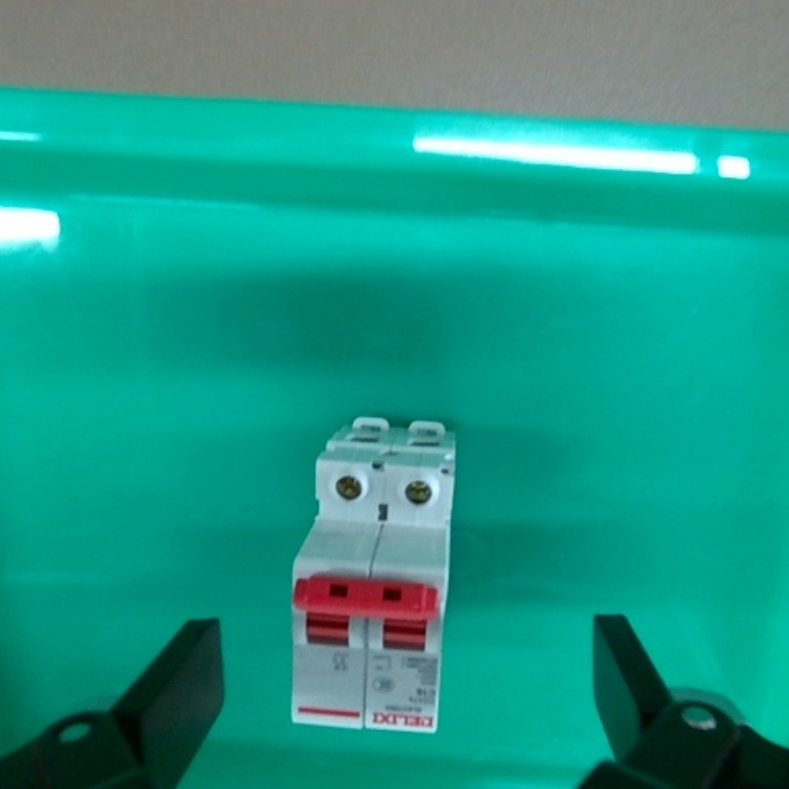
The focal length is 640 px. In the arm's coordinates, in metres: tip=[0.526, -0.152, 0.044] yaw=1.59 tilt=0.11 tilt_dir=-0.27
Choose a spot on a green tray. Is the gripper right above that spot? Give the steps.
Green tray: at (119, 329)
Spot straight below the gripper: (407, 628)
Gap right in the picture ≈ -0.093 m
Gap up in the picture ≈ 0.073 m
Picture right, in the arm's axes = (cos(yaw), sin(yaw)) = (cos(1.59), sin(1.59)) = (-0.019, 1.000)
Picture up, in the arm's axes = (-sin(yaw), cos(yaw)) = (-1.000, -0.019)
Move = gap right * picture right + gap up * picture up = -0.093 * (-0.019, 1.000) + 0.073 * (-1.000, -0.019) = (-0.071, -0.094) m
New position = tip + move = (0.526, -0.152) + (-0.071, -0.094) = (0.455, -0.246) m
Distance to move = sqrt((-0.071)^2 + (-0.094)^2) = 0.118 m
Lined up (within 0.02 m)? 0.118 >= 0.02, so no
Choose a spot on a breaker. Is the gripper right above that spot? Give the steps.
Breaker: at (375, 576)
Spot straight below the gripper: (407, 628)
Gap right in the picture ≈ -0.006 m
Gap up in the picture ≈ 0.022 m
Picture right, in the arm's axes = (cos(yaw), sin(yaw)) = (cos(1.59), sin(1.59)) = (-0.019, 1.000)
Picture up, in the arm's axes = (-sin(yaw), cos(yaw)) = (-1.000, -0.019)
Move = gap right * picture right + gap up * picture up = -0.006 * (-0.019, 1.000) + 0.022 * (-1.000, -0.019) = (-0.022, -0.006) m
New position = tip + move = (0.526, -0.152) + (-0.022, -0.006) = (0.504, -0.158) m
Distance to move = sqrt((-0.022)^2 + (-0.006)^2) = 0.023 m
Lined up (within 0.02 m)? 0.023 >= 0.02, so no
